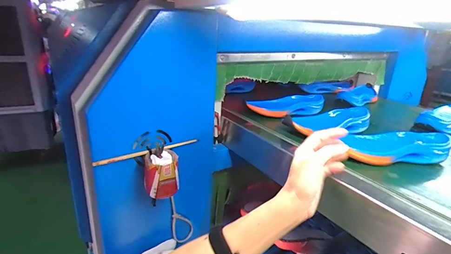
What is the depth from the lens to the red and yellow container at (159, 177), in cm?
59.2
